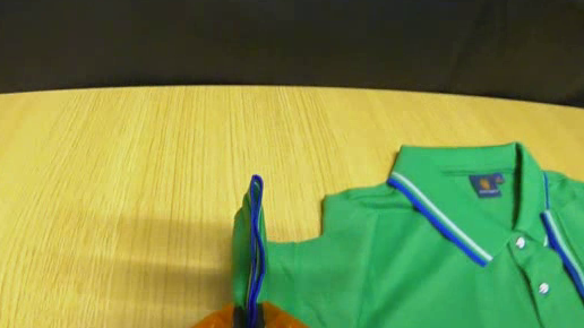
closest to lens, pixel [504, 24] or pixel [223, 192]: Pixel [223, 192].
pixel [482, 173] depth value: 284 millimetres.
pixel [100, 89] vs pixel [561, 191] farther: Pixel [100, 89].
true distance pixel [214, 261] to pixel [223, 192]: 61 millimetres.
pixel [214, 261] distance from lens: 199 millimetres.
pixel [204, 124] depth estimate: 294 millimetres.
